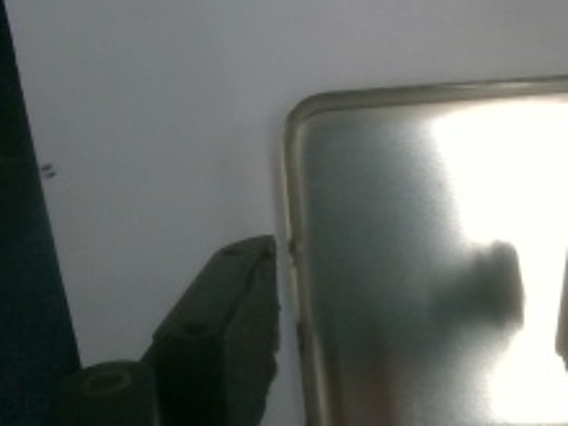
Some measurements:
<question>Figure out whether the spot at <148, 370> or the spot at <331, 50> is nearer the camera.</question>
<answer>the spot at <148, 370></answer>
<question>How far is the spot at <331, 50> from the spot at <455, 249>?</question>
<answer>5.1 centimeters</answer>
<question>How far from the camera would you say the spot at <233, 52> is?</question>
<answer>12.6 centimeters</answer>
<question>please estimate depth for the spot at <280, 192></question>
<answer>12.5 centimeters</answer>
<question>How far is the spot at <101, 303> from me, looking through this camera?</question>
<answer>12.8 centimeters</answer>
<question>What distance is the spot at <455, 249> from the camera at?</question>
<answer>12.0 centimeters</answer>
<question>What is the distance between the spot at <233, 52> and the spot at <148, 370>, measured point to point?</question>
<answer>7.9 centimeters</answer>
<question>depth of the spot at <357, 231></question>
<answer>12.2 centimeters</answer>
